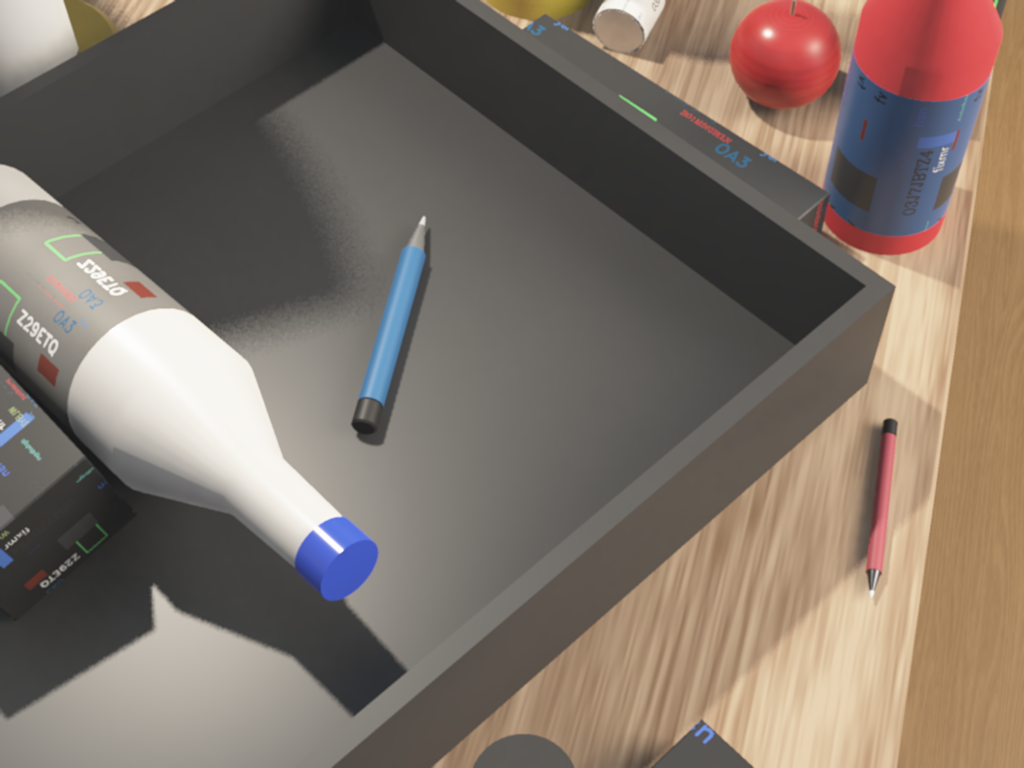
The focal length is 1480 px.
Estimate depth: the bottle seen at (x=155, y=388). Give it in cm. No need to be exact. 63 cm
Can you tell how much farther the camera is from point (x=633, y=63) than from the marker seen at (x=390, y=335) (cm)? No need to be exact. 14 cm
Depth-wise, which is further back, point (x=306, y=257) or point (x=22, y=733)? point (x=306, y=257)
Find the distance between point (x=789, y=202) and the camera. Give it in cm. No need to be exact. 76 cm
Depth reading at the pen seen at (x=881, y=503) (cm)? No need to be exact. 69 cm
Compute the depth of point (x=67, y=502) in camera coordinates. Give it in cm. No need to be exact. 64 cm
